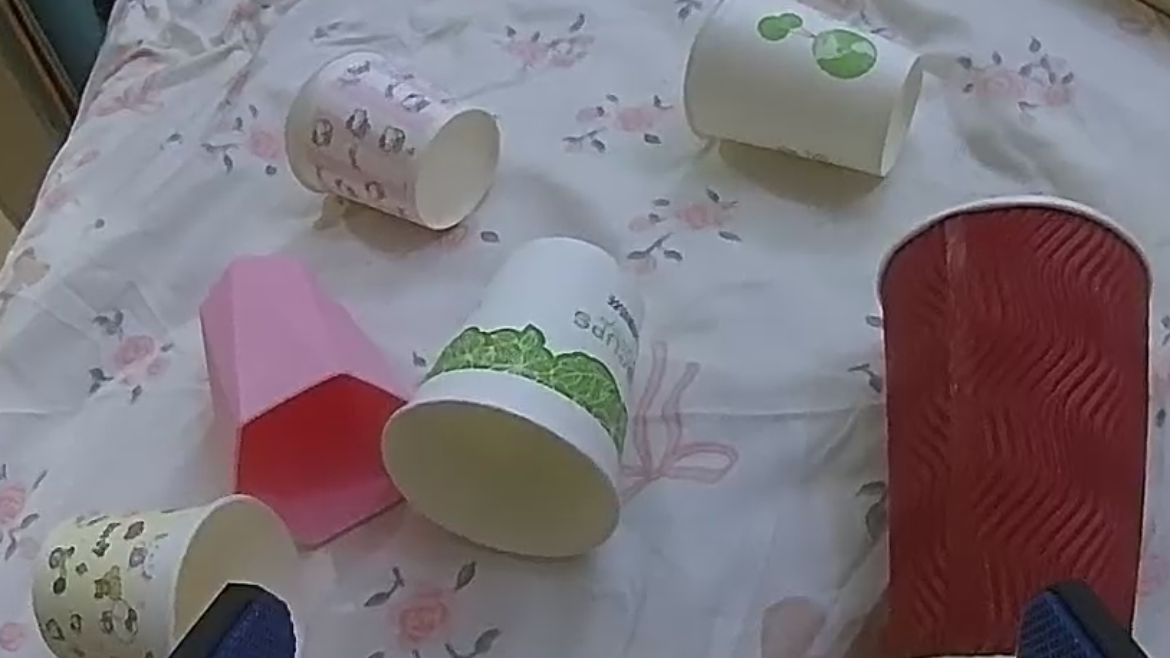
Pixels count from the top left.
If rows were numbered upward starting from the bottom edge, which of the tall red cup near <1012, 477> or the green-dotted cup near <804, 81> would be in a lower-numbered row?
A) the tall red cup
B) the green-dotted cup
Answer: A)
If the green-dotted cup near <804, 81> slid into the pink-patterned cup near <387, 138>, which way would the pink-patterned cup near <387, 138> get knocked from the camera's view, left or right?
A) right
B) left
Answer: B)
If the image's left-right axis were kept as is, which side of the tall red cup near <1012, 477> would the green-dotted cup near <804, 81> be on: left or right?
A) left
B) right
Answer: A)
Which would a tape measure from the camera show a bigger reading for, the tall red cup near <1012, 477> or the pink-patterned cup near <387, 138>?
A) the tall red cup
B) the pink-patterned cup
Answer: B)
If a horizontal line swept down the image from its top edge, which would it touch first, the tall red cup near <1012, 477> or the green-dotted cup near <804, 81>?
A) the tall red cup
B) the green-dotted cup
Answer: B)
If a printed copy of the photo were rotated by 180 degrees twice, where would the pink-patterned cup near <387, 138> be, left or right?
A) right
B) left
Answer: B)
